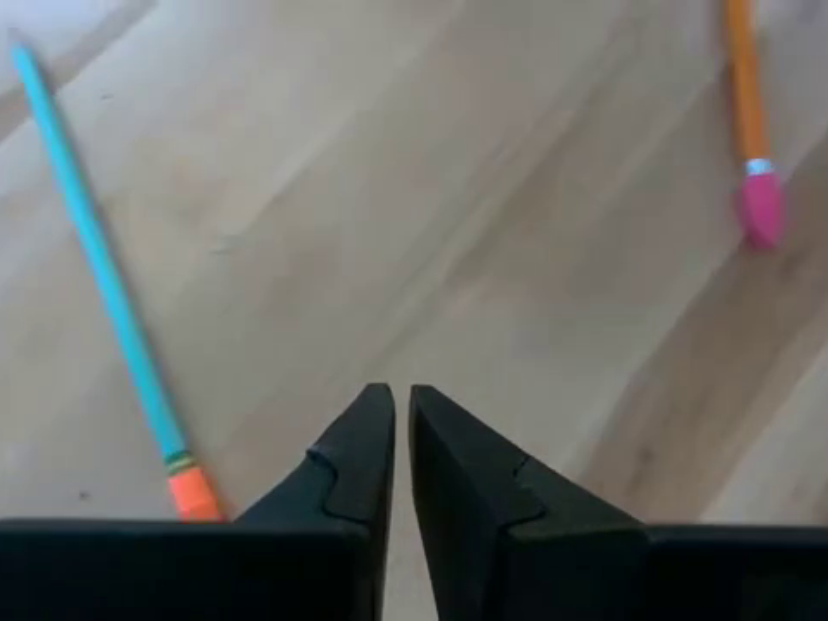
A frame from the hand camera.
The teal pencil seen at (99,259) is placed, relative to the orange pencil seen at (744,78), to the left in this shot.
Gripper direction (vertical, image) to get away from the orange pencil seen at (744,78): down.
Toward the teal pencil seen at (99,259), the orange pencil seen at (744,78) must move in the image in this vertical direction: down.
